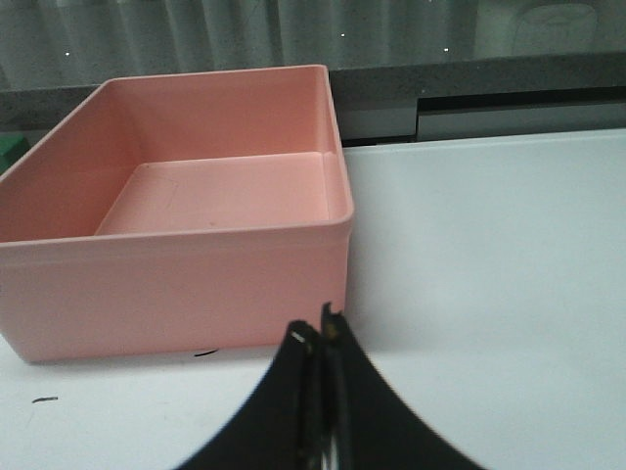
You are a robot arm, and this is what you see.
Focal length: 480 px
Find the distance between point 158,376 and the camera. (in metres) The depth of point 158,376 is 0.312 metres.
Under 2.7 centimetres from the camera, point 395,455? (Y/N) N
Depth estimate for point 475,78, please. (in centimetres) The distance from the camera to point 475,78 is 53.5 centimetres.
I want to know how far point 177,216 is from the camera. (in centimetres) The depth of point 177,216 is 47.1 centimetres.
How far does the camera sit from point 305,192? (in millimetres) Relative to the camera, point 305,192 sits at a depth of 497 millimetres.
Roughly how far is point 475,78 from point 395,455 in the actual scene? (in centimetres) A straight line from point 475,78 to point 395,455 would be 53.7 centimetres long.
